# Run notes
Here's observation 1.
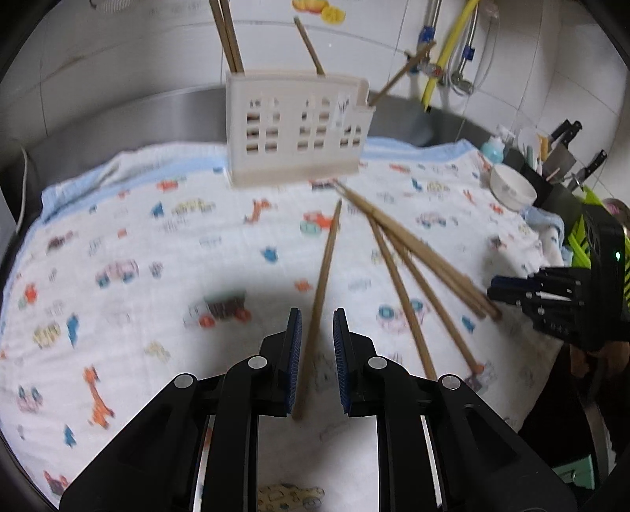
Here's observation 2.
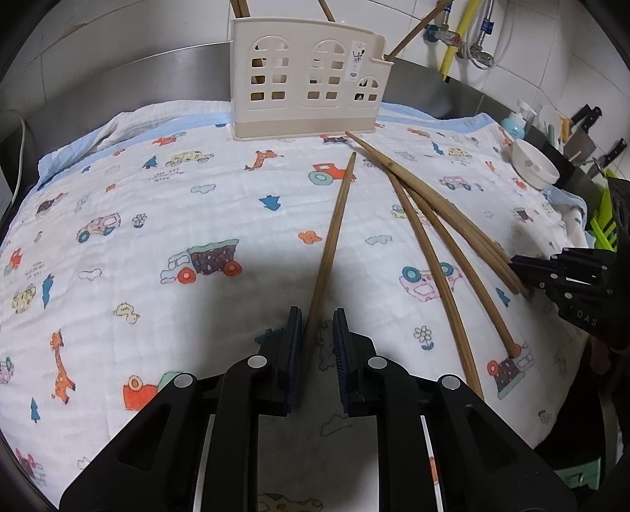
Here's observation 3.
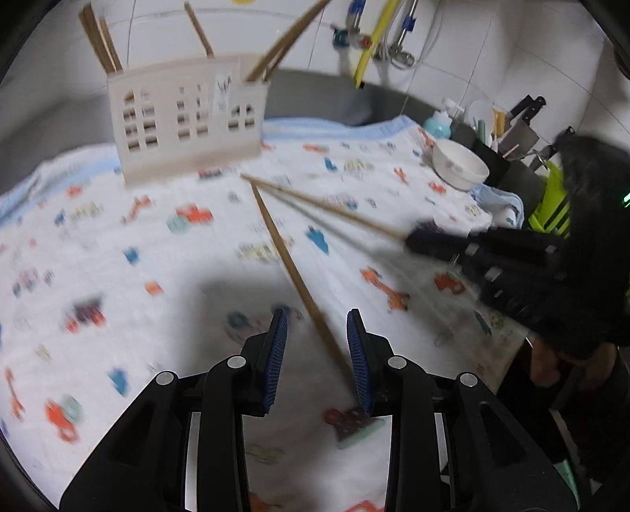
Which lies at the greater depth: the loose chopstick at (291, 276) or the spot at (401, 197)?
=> spot at (401, 197)
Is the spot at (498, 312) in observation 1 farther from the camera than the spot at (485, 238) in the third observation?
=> yes
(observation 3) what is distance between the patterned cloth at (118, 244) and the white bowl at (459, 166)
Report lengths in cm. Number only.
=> 50.3
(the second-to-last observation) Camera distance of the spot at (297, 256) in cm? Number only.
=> 15.3
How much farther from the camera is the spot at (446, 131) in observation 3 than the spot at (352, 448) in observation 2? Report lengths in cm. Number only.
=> 35.5
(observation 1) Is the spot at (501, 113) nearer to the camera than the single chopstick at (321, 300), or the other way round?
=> single chopstick at (321, 300)
